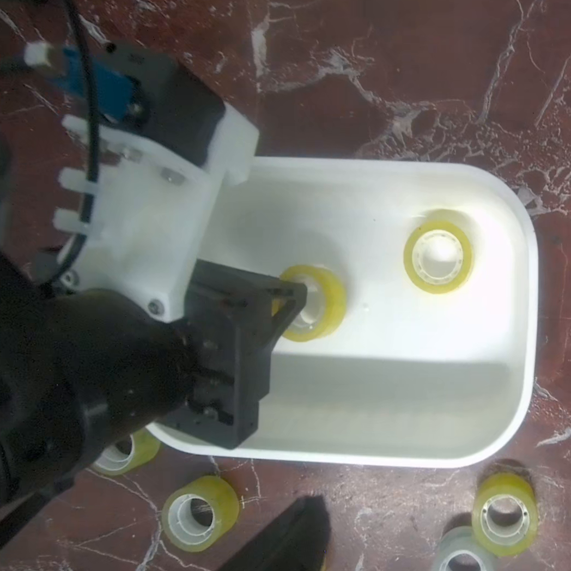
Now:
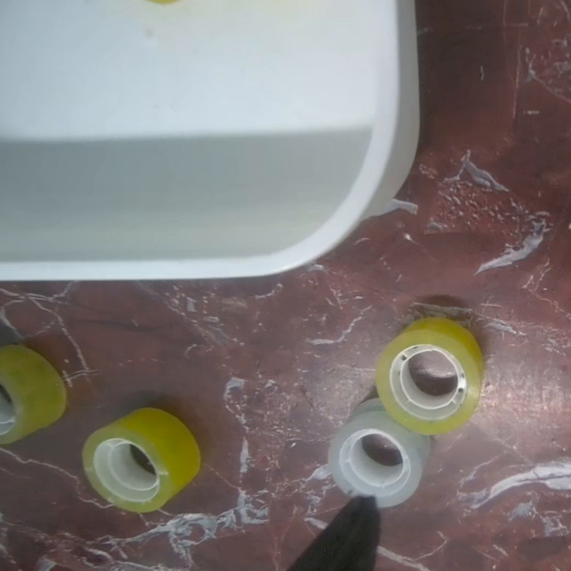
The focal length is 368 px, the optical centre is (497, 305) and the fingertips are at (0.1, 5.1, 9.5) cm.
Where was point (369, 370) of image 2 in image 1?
[460, 506]
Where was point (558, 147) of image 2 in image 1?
out of view
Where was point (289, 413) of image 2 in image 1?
[399, 535]
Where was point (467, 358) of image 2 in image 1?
[530, 504]
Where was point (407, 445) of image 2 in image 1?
[486, 563]
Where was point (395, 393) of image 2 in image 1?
[482, 525]
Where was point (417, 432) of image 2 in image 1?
[493, 553]
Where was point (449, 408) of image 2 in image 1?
[516, 537]
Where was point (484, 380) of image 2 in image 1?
[537, 518]
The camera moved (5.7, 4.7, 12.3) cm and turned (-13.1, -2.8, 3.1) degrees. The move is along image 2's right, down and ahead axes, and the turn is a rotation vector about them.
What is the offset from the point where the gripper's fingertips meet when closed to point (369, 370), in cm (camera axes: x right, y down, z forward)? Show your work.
Match in image 1: (460, 506)
Lens distortion: small
Without the rotation = (460, 506) rotated by (13.1, 2.8, -3.1) degrees = (488, 408)
Parallax in x = 488 - 369 = 119 px
Pixels from centre = 488 - 497 = -9 px
Depth = (focal length * move right - pixels from centre * move ahead) / parallax = (368 * 5.7 - (-9) * 12.3) / 119 = (2097.6 - (-110.7)) / 119 = 2208.3 / 119 = 18.6 cm
Right of the camera: about -6.5 cm
Down from the camera: about 3.1 cm
Offset = (right, down, depth) - fingertips = (-6.5, 3.1, 18.6) - (0.1, 5.1, 9.5) = (-6.6, -2.0, 9.1) cm
Between the fingers? no
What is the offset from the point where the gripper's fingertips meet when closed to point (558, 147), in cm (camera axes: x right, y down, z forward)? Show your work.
Match in image 1: out of view, so can't triangulate
Estimated depth: about 15.5 cm
Right of the camera: about 2.5 cm
Down from the camera: about -6.2 cm
Offset = (right, down, depth) - fingertips = (2.5, -6.2, 15.5) - (0.1, 5.1, 9.5) = (2.4, -11.3, 6.0) cm
Between the fingers? no
